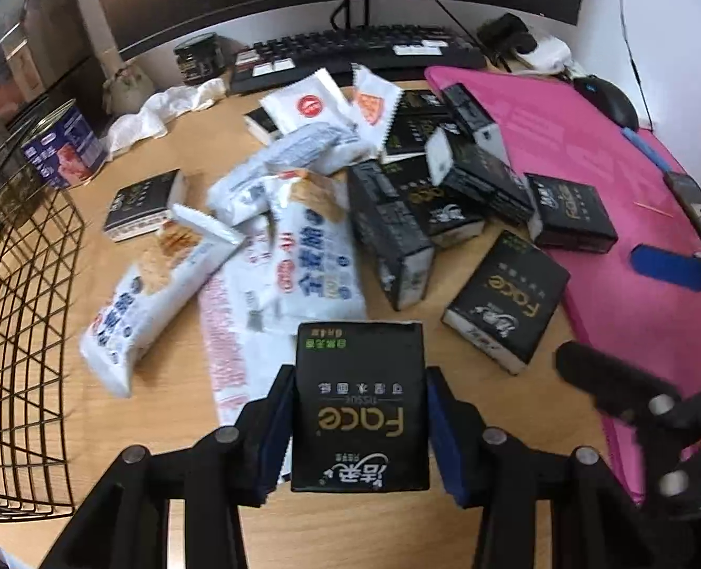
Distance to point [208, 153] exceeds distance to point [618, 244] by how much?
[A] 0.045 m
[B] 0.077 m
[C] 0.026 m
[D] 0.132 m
B

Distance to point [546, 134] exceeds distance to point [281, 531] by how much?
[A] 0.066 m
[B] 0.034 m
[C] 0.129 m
C

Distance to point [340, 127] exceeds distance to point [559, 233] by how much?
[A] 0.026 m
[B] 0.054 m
B

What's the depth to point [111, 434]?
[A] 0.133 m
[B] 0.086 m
A

